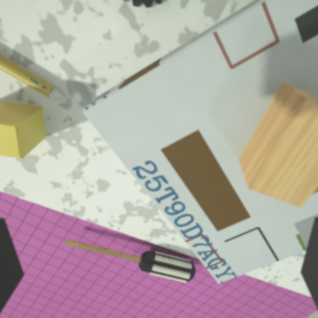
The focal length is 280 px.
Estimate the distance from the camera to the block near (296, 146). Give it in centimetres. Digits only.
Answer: 12
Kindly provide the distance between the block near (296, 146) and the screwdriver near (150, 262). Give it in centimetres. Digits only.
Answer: 14
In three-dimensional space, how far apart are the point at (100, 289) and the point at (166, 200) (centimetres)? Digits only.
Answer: 13
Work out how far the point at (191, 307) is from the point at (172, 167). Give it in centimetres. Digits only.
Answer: 17
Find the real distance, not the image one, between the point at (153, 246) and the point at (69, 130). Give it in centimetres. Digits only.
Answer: 11
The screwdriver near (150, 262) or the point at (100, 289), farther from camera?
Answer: point at (100, 289)
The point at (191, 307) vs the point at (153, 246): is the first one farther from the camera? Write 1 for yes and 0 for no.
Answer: 1
